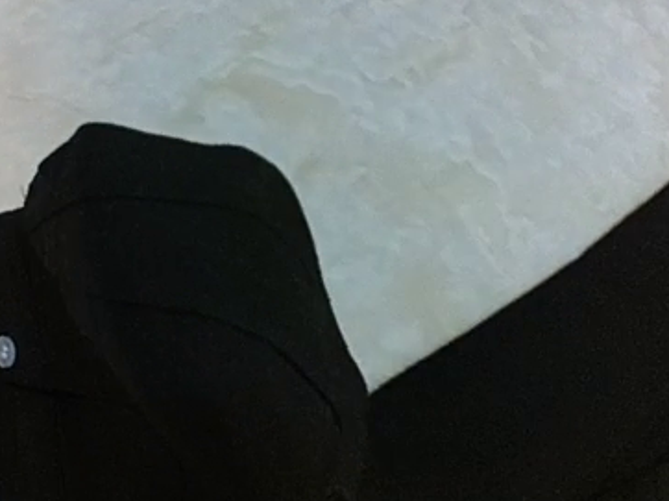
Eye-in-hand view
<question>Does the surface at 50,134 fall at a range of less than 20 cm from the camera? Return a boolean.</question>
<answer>False</answer>
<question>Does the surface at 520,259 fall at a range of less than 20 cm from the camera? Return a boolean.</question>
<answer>False</answer>
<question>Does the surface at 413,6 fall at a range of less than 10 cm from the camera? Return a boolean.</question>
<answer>False</answer>
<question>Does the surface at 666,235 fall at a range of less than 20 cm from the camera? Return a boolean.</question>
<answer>False</answer>
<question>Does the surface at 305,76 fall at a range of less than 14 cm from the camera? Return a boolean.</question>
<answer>False</answer>
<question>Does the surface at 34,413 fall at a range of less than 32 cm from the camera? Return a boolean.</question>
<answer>True</answer>
